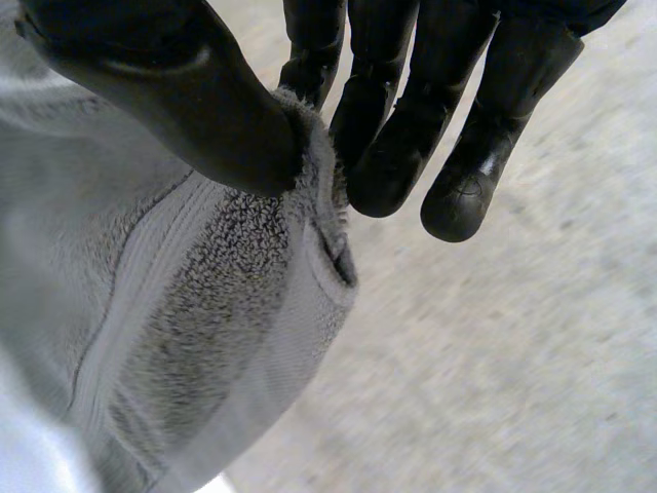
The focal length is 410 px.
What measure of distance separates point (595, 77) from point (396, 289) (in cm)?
40.1

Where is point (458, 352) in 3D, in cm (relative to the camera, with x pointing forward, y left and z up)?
(54.1, -17.9, -14.7)

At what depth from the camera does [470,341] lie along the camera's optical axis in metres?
0.54

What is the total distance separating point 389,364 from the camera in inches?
21.87

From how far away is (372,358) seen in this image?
561 millimetres

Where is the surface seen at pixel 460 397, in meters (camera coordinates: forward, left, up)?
(0.533, -0.179, -0.205)

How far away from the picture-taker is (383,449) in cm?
54.3

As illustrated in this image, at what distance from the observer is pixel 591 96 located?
1.804ft

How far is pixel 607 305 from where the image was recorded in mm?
513

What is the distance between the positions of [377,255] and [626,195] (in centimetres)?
33.5

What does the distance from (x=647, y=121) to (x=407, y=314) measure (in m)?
0.41

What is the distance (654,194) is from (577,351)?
0.746ft

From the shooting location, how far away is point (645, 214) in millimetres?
518

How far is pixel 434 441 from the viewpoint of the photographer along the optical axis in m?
0.53

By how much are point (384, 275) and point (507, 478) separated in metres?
0.30

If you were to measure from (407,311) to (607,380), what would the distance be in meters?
0.26

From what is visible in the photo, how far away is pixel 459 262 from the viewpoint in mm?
555

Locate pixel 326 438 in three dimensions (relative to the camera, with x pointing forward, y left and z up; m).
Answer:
(0.559, -0.003, -0.271)
